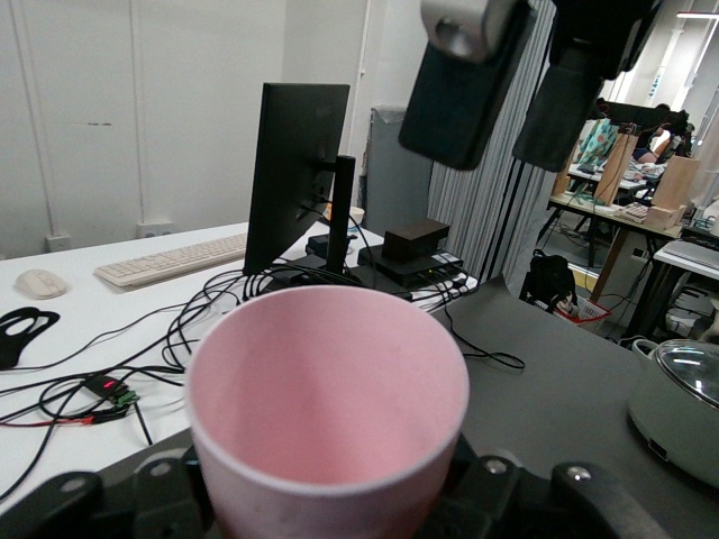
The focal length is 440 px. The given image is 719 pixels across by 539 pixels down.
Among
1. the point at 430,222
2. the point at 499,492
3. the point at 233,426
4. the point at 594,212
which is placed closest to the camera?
the point at 499,492

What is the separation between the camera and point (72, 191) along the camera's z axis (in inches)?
76.22

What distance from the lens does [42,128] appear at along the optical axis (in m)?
1.769

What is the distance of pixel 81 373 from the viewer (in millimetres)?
693

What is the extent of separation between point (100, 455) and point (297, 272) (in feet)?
1.804

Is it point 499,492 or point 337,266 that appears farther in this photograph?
point 337,266

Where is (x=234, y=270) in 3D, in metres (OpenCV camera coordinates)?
(-0.328, -0.011, 1.109)

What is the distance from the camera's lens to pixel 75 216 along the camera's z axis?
1987 millimetres

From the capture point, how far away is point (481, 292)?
46.82 inches

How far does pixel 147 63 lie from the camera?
6.400 ft

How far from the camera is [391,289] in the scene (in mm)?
1069

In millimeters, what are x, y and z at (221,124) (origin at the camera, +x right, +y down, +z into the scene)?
(-759, -808, 2329)

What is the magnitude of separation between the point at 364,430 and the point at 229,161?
2513 mm

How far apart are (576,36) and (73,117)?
85.41 inches

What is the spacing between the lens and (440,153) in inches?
8.43

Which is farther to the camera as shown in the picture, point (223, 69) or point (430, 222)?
point (223, 69)

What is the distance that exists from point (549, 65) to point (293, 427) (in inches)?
8.67

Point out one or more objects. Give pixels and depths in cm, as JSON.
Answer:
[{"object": "cup", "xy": [325, 393], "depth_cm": 15.4}]
